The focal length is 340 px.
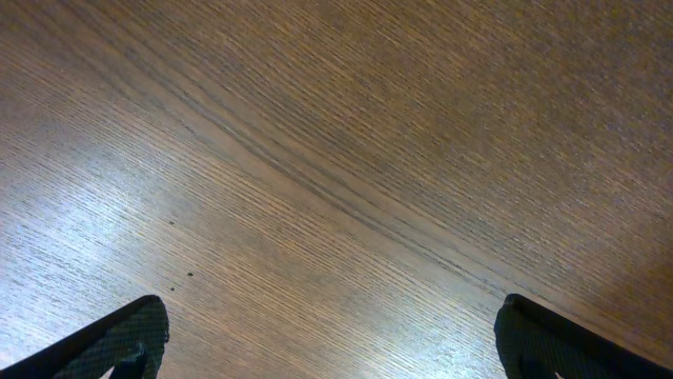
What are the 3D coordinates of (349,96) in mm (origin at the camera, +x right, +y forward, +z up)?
(6, 165, 45)

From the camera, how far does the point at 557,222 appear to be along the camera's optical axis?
0.568ft

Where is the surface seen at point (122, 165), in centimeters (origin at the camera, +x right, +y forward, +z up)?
(-11.8, 18.6, 1.4)

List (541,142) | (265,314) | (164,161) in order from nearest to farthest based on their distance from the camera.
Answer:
(541,142), (164,161), (265,314)

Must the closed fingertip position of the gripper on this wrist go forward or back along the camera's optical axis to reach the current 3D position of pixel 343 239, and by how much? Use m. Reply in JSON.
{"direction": "forward", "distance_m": 0.092}

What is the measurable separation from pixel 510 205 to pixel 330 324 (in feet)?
0.397

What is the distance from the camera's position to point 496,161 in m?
0.167

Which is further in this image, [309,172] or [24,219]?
[24,219]

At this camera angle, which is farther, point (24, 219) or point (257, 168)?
point (24, 219)

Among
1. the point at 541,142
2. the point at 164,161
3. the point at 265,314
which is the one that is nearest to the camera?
the point at 541,142

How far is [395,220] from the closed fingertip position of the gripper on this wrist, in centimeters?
9.3

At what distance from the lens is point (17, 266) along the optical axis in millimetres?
212

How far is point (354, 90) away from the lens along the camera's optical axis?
0.164 m

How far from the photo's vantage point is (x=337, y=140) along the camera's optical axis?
171 millimetres

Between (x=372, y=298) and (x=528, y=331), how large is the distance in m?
0.122

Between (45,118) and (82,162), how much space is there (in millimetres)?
29

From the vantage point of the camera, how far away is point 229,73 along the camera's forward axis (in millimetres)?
167

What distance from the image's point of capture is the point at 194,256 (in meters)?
0.198

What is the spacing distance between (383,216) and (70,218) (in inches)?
7.14

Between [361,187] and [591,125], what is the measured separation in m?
0.112

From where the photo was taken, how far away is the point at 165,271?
20.3 cm

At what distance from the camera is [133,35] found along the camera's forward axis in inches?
6.52

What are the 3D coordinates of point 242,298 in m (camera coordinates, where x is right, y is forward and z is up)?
(-0.057, 0.204, -0.064)

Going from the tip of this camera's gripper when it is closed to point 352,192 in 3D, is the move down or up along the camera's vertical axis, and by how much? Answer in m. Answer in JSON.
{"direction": "up", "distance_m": 0.033}

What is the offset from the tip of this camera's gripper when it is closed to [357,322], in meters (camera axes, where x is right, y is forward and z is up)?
(0.012, 0.106, -0.044)

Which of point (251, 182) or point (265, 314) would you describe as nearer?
point (251, 182)

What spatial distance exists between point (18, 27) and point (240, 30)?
11.4 centimetres
